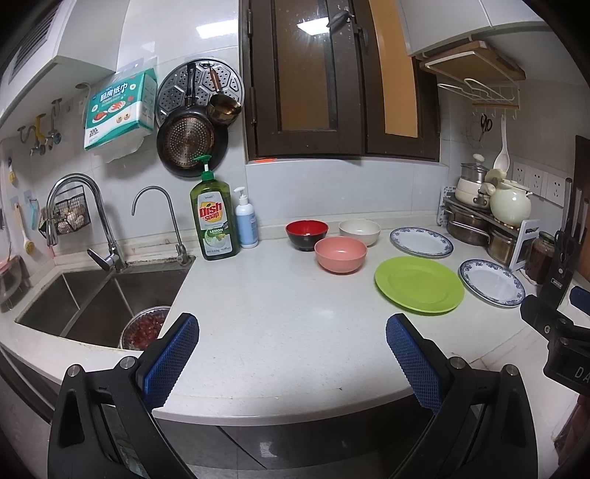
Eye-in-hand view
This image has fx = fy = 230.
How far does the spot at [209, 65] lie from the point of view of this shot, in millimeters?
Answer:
Approximately 468 mm.
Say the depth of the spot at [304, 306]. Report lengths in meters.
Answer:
0.435 m, roughly.
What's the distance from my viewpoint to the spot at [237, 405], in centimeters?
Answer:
It's roughly 24.8 cm from the lens.
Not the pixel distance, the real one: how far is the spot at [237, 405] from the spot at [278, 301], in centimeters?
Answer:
Close to 23.4 cm.
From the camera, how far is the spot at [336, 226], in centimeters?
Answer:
Depth: 74.0 cm.
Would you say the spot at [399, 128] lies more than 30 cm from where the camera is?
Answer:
Yes
